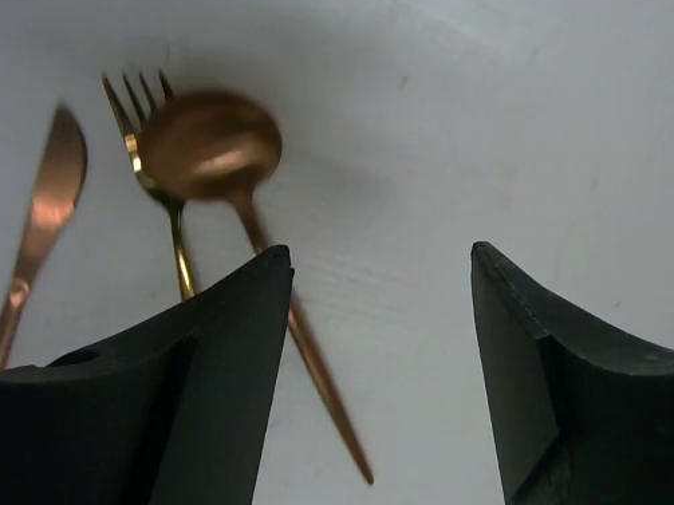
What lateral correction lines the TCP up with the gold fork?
84 mm left

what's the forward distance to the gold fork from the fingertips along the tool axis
47 mm

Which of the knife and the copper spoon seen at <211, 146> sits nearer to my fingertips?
the copper spoon

